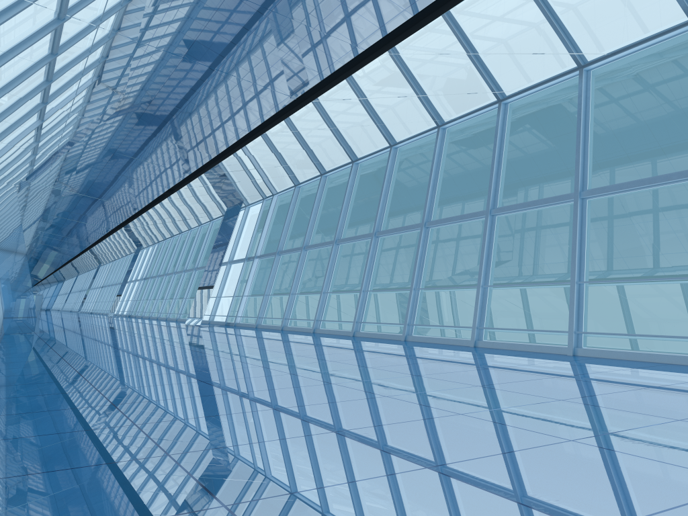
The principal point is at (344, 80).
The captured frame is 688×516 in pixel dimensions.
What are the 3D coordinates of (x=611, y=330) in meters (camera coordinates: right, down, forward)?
(22.18, 20.72, 47.25)

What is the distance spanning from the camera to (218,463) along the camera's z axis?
290 cm

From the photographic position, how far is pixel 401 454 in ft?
9.82

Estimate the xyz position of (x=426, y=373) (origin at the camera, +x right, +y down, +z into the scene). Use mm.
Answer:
(890, 3170, 6151)

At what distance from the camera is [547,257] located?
47.5 metres

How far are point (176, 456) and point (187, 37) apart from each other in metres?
5.06

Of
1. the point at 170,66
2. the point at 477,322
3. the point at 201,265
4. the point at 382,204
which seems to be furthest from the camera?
the point at 201,265

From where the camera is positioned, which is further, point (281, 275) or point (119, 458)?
point (281, 275)

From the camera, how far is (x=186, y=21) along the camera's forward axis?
271 inches

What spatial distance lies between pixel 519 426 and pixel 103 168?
41.4ft

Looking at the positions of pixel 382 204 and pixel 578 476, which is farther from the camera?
pixel 382 204

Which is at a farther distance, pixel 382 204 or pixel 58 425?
pixel 382 204

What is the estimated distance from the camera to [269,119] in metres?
9.86

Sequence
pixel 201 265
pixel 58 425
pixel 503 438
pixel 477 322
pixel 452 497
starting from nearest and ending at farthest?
pixel 452 497
pixel 503 438
pixel 58 425
pixel 477 322
pixel 201 265

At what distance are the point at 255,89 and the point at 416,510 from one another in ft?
21.5

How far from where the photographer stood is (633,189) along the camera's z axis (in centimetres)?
813

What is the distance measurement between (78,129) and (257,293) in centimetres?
2848

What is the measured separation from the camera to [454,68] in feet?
27.3

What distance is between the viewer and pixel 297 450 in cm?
311

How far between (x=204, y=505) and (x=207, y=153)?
958 centimetres

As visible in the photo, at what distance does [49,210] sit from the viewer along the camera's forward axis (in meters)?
21.1

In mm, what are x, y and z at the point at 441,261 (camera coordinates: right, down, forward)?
(7209, 13436, 42238)

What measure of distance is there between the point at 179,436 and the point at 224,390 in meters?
1.89
